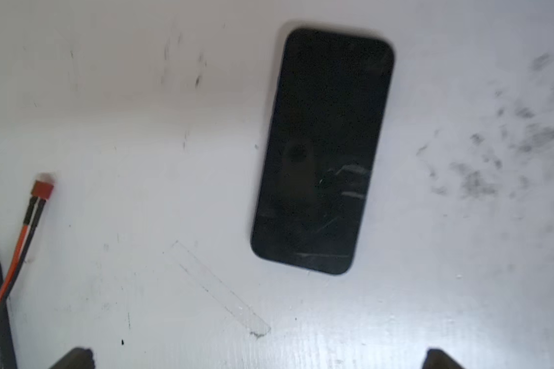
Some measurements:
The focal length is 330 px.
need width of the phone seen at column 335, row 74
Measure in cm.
7.1cm.
